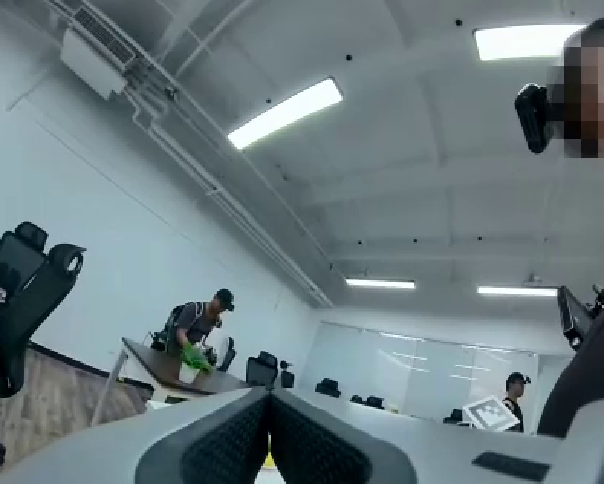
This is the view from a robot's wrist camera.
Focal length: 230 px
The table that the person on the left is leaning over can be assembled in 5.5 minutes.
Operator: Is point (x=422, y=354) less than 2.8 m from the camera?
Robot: no
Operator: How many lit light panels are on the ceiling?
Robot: There are four lit light panels on the ceiling.
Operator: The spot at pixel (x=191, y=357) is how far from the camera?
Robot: approx. 1.07 m
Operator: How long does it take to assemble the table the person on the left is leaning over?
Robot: 5.5 minutes
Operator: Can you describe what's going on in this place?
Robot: This is a bright indoor room with white walls, bright ceiling lights, tables and black office chairs. A person in a dark cap leans over a table handling something green and white, while other people are partly visible on the right. The dark jaws of a gripper show at the bottom of the view.
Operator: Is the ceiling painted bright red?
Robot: No, the ceiling is not red; it looks white or grey.
